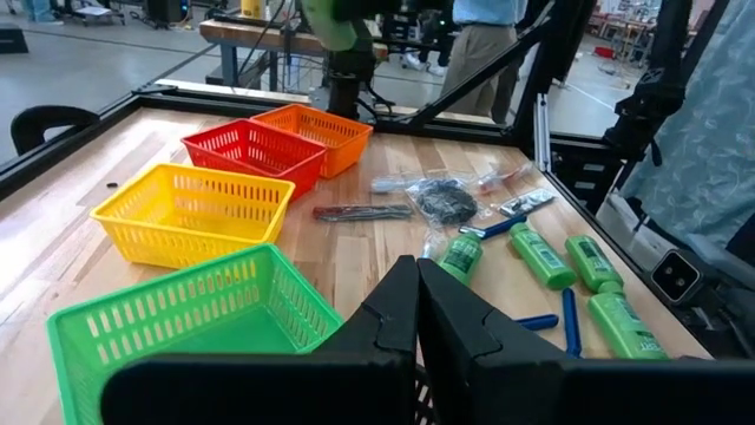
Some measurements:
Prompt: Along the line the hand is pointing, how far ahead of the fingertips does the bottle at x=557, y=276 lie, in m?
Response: 0.267 metres.

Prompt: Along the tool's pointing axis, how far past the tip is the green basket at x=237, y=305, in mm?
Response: 181 millimetres.

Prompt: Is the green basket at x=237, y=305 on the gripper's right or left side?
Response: I'd say left.

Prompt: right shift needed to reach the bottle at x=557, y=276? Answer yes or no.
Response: Yes

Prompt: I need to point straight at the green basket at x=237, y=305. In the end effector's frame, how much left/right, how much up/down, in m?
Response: Move 0.131 metres to the left and 0.125 metres down.

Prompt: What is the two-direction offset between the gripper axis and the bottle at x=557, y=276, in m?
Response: The sideways and vertical offset from the gripper's axis to the bottle at x=557, y=276 is 0.180 metres to the right and 0.146 metres down.

